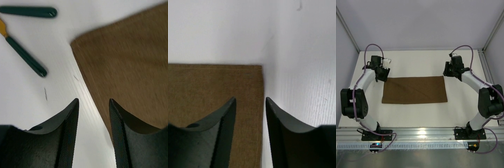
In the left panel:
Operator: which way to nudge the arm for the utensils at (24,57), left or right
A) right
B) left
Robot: B)
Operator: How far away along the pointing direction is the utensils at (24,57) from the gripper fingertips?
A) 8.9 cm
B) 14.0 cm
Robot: A)
